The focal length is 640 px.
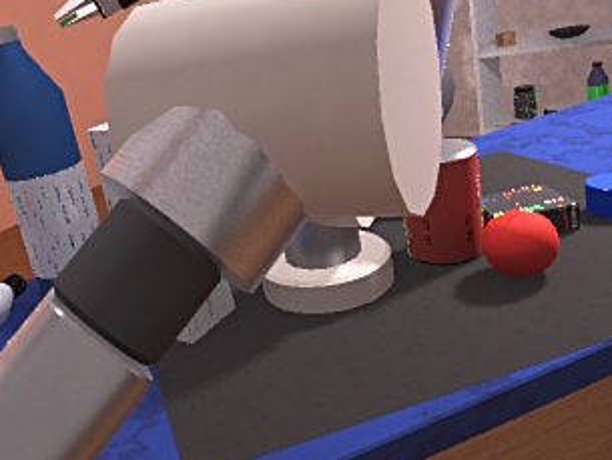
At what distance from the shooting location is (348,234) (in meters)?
0.61

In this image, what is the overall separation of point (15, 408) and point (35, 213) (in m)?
0.50

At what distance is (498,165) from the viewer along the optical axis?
91.1 centimetres

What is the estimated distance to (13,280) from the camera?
27.39 inches

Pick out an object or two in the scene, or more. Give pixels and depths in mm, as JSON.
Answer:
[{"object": "bottle", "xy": [37, 157], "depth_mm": 623}, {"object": "can", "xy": [450, 211], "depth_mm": 632}]

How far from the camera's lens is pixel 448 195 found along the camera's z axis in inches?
24.64

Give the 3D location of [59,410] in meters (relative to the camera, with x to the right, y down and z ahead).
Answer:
(-0.077, 0.057, 0.193)

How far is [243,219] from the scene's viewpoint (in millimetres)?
217

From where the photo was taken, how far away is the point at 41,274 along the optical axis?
0.68 m

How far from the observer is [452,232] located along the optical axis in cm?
63.9

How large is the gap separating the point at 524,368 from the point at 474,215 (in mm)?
189

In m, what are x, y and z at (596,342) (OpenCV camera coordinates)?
(0.206, 0.080, 0.510)

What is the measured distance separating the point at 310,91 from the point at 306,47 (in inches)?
0.55

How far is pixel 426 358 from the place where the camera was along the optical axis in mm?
516
